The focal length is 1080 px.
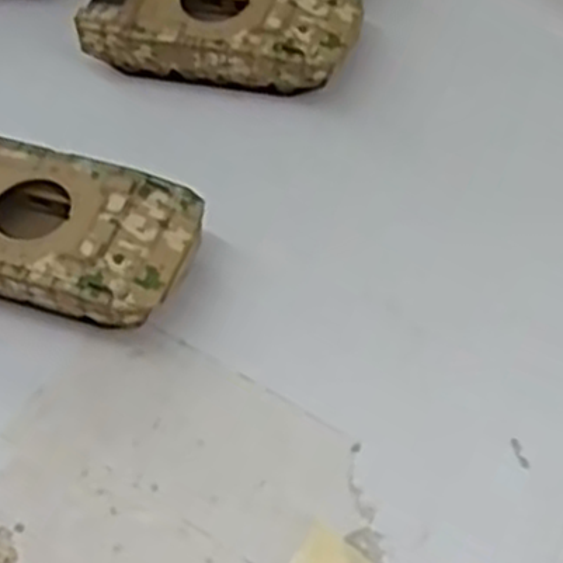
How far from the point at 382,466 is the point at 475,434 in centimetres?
2.8

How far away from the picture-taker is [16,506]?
301 mm

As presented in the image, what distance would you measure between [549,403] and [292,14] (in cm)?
16.4

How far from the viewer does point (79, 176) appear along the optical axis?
0.340 metres

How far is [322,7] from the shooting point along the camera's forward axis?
38.6 cm

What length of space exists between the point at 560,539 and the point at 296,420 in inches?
3.10

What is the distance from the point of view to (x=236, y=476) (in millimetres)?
302

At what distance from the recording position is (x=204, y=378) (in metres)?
0.323

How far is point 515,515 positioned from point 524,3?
0.213 metres

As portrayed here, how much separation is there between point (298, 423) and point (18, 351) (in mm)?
91

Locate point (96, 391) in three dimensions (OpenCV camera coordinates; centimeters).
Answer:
(-5.6, 3.3, 32.2)

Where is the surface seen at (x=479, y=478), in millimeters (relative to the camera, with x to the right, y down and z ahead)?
(54, 54, 299)

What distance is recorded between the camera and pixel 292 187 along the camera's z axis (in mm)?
364

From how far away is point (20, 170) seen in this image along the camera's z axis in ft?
1.126

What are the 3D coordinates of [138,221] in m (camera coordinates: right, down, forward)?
(-0.044, -0.019, 0.329)

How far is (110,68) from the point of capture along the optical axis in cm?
40.3

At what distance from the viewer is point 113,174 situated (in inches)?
13.38

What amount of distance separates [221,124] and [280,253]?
67mm
